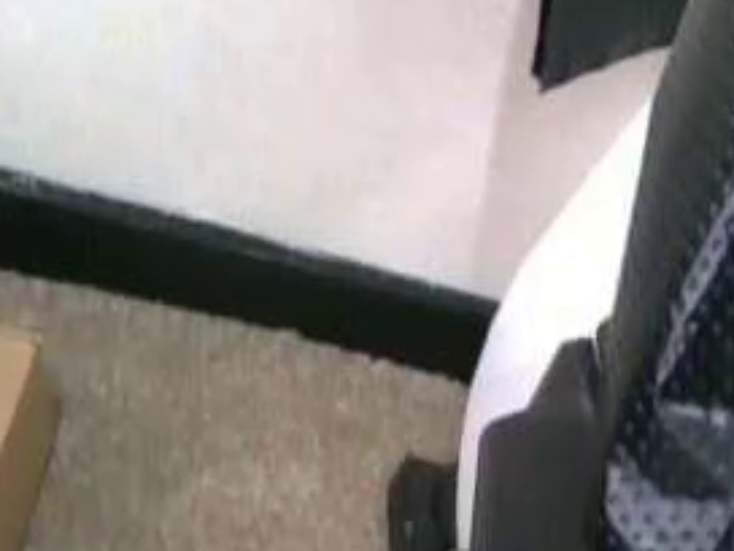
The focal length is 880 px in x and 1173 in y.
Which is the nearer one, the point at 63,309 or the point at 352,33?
the point at 352,33

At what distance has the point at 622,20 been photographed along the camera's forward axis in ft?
1.125

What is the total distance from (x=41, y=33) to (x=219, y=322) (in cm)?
15.2

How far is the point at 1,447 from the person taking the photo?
1.331 feet

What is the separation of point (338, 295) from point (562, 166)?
0.471ft

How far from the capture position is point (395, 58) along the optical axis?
0.426 meters

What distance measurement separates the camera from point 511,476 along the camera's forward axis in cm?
11.4

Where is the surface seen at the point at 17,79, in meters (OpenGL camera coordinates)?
(-0.161, 0.067, -0.458)

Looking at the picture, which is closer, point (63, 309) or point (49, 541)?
point (49, 541)

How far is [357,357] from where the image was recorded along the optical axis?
538mm

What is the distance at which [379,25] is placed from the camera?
1.368ft

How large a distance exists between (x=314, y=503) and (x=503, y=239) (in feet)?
0.491

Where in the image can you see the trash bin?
[549,255]

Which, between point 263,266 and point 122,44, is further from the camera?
point 263,266

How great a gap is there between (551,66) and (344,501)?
0.226m

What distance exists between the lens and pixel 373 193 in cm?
47.5

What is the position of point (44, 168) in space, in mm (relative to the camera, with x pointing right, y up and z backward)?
(-161, 39, -493)

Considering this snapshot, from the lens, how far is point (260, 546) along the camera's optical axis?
18.25 inches
